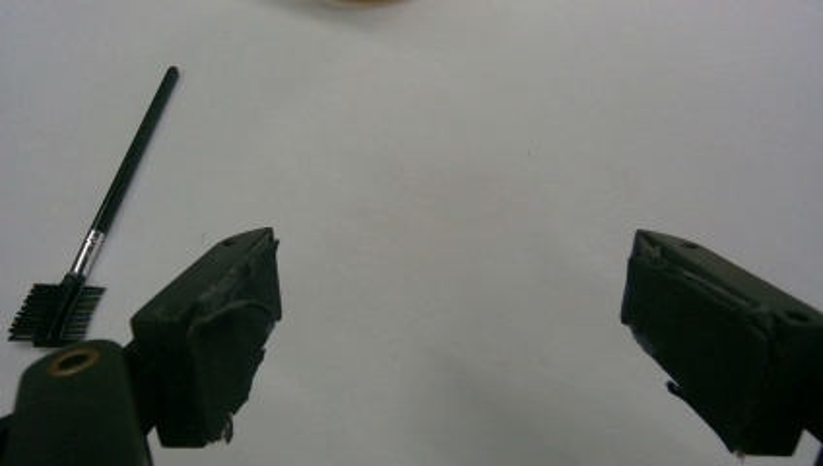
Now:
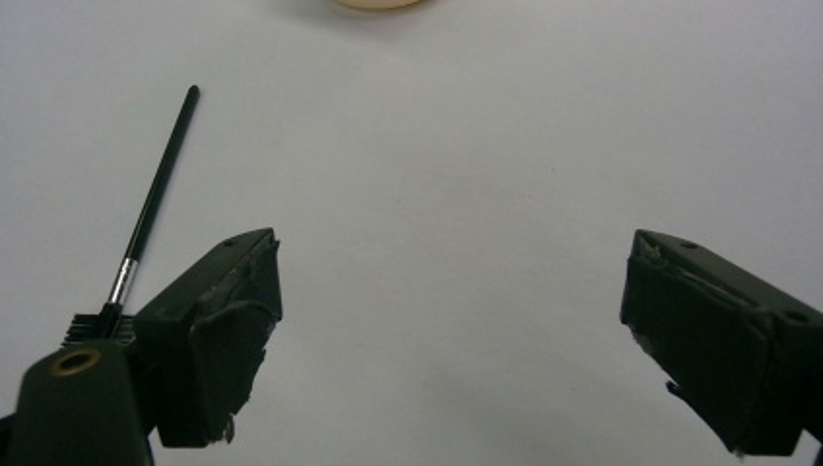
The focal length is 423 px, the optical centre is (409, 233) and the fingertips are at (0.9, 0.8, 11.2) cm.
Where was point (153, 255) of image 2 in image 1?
[121, 228]
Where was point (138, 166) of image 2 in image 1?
[110, 142]
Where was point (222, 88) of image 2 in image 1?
[201, 70]
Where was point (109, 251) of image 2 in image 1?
[74, 222]
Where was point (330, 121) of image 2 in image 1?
[310, 105]
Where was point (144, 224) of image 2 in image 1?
[113, 198]
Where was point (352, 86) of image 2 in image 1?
[333, 72]
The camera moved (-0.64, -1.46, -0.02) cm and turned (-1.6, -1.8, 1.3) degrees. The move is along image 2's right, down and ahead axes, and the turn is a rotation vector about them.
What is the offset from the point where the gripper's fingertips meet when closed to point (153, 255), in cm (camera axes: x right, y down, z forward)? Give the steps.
Match in image 1: (121, 228)
Lens distortion: small
Without the rotation = (121, 228) rotated by (1.6, 1.8, -1.3) degrees = (140, 223)
Disparity in y = 223 - 255 = -32 px
Pixels from centre = 223 - 233 = -10 px
Depth = (focal length * move down - pixels from centre * move ahead) / disparity = (423 * (-1.46) - (-10) * (-0.02)) / (-32) = (-617.58 - 0.2) / (-32) = -617.78 / (-32) = 19.3 cm
Right of the camera = (x - centre x) * depth / focal length = (153 - 409) * 19.3 / 423 = -11.7 cm
Down from the camera = (y - centre y) * depth / focal length = (255 - 233) * 19.3 / 423 = 1.0 cm
Offset = (right, down, depth) - fingertips = (-11.7, 1.0, 19.3) - (0.9, 0.8, 11.2) = (-12.6, 0.2, 8.1) cm
Is that point where the fingertips would close? no
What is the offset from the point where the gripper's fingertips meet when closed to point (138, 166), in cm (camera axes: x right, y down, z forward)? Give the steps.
Match in image 1: (110, 142)
Lens distortion: small
Without the rotation = (110, 142) rotated by (1.6, 1.8, -1.3) degrees = (126, 138)
Disparity in y = 138 - 166 = -28 px
Pixels from centre = 138 - 233 = -95 px
Depth = (focal length * move down - pixels from centre * move ahead) / disparity = (423 * (-1.46) - (-95) * (-0.02)) / (-28) = (-617.58 - 1.9) / (-28) = -619.48 / (-28) = 22.1 cm
Right of the camera ~ -14.3 cm
Down from the camera ~ -3.6 cm
Offset = (right, down, depth) - fingertips = (-14.3, -3.6, 22.1) - (0.9, 0.8, 11.2) = (-15.2, -4.4, 10.9) cm
Is that point where the fingertips would close? no
